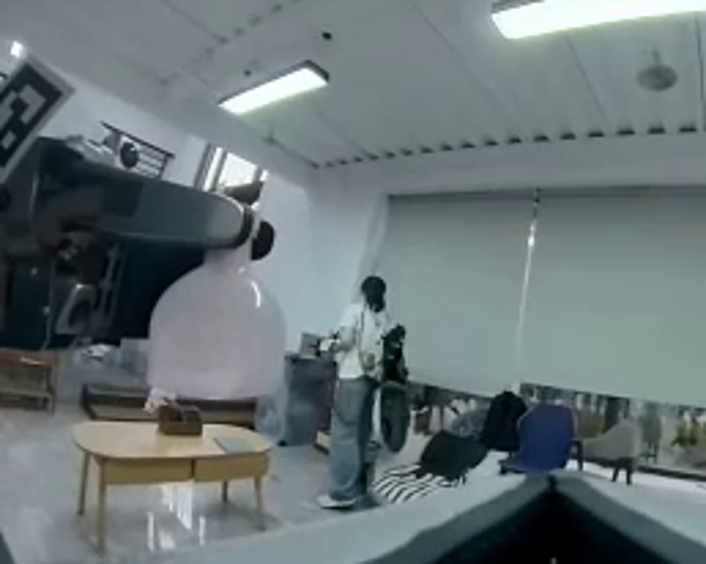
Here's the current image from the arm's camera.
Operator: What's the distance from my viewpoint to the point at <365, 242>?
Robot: I'd estimate 460.1 centimetres.
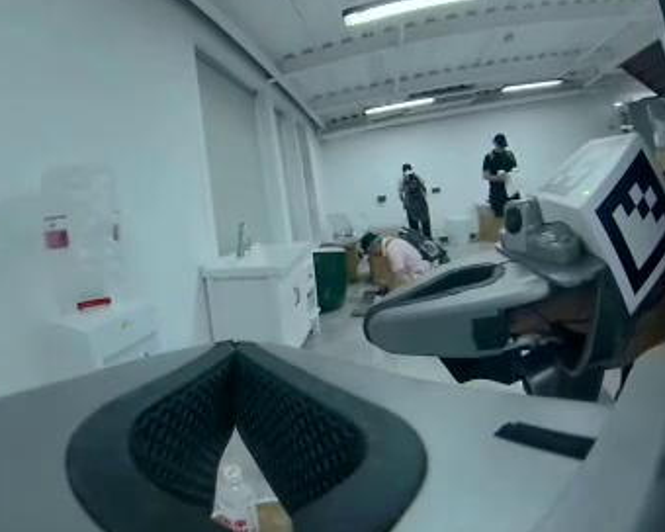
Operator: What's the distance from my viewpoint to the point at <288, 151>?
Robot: I'd estimate 433.1 centimetres.
